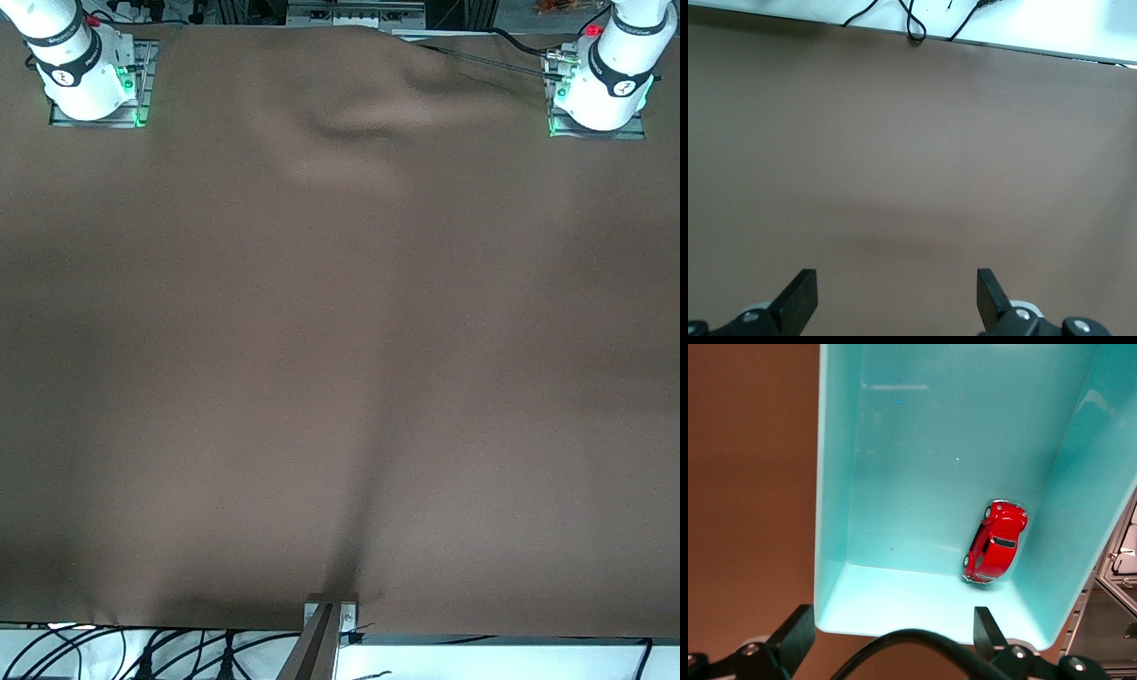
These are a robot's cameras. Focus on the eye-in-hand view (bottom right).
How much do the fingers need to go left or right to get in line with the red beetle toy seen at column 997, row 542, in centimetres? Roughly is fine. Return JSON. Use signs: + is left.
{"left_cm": -10}
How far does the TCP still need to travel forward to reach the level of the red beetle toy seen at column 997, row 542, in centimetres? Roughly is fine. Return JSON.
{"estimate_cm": 14}
